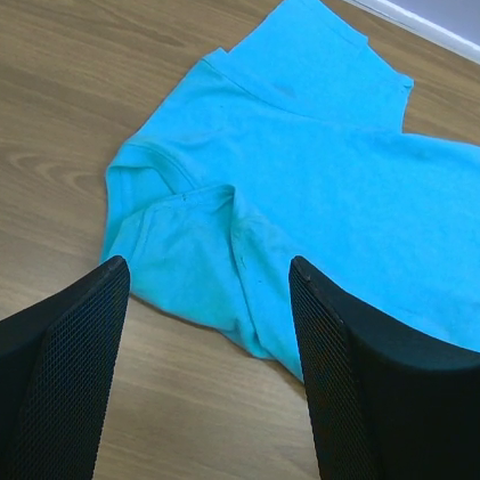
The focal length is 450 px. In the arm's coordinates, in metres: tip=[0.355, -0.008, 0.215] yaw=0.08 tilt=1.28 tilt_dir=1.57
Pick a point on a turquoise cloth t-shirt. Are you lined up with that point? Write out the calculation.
Turquoise cloth t-shirt: at (276, 157)
Spot straight below the gripper: (146, 337)
Offset right in the picture ≈ 0.104 m
Offset up in the picture ≈ 0.158 m
Picture right, in the arm's axes = (cos(yaw), sin(yaw)) = (cos(0.08), sin(0.08)) = (0.997, 0.080)
Picture up, in the arm's axes = (-sin(yaw), cos(yaw)) = (-0.080, 0.997)
Move = offset right × picture right + offset up × picture up = 0.104 × (0.997, 0.080) + 0.158 × (-0.080, 0.997) = (0.091, 0.166) m
New position = tip + move = (0.355, -0.008) + (0.091, 0.166) = (0.446, 0.158) m
Distance to move = √(0.091² + 0.166²) = 0.189 m
Lined up (within 0.02 m)? 0.189 ≥ 0.02, so no
